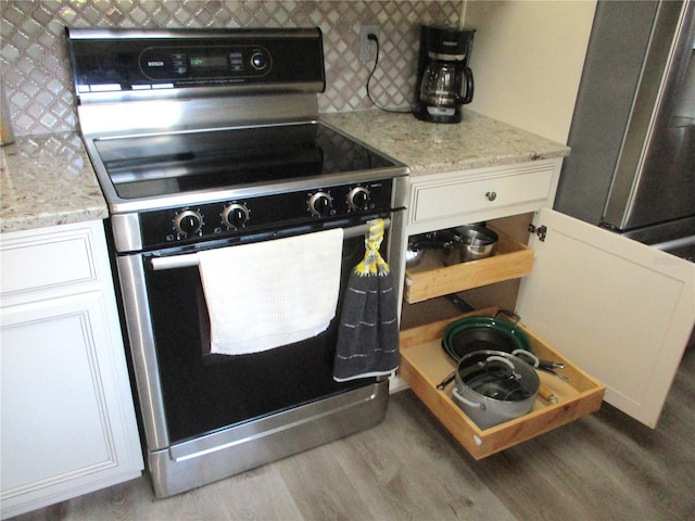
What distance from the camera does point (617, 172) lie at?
5.40 feet

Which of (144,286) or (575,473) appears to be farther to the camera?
(575,473)

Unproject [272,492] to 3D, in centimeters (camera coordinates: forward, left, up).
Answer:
(154, 21, -65)

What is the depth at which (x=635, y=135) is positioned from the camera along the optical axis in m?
1.58

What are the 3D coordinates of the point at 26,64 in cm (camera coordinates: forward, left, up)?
(148, 86, 53)

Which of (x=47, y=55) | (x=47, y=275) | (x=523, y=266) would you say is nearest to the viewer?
(x=47, y=275)

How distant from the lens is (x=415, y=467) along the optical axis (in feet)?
5.38

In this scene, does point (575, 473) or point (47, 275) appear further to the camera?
point (575, 473)

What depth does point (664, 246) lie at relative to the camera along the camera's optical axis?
177 cm

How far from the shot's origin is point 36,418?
1280 mm

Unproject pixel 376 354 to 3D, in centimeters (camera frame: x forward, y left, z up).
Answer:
(155, -8, -27)

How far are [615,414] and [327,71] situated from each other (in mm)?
1527

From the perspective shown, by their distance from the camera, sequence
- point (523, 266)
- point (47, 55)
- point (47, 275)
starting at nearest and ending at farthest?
point (47, 275) < point (47, 55) < point (523, 266)

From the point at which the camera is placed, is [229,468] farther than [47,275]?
Yes

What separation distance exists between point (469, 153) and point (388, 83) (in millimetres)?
569

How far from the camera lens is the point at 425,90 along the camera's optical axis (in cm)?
188

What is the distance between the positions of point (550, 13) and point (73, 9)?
139cm

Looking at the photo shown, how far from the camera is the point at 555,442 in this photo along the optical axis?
5.70ft

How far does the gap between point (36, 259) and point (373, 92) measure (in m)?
1.28

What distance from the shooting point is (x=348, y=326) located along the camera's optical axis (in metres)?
1.46

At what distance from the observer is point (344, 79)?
6.26ft

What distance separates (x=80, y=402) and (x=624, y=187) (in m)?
1.61

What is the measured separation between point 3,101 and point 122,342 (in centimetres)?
72
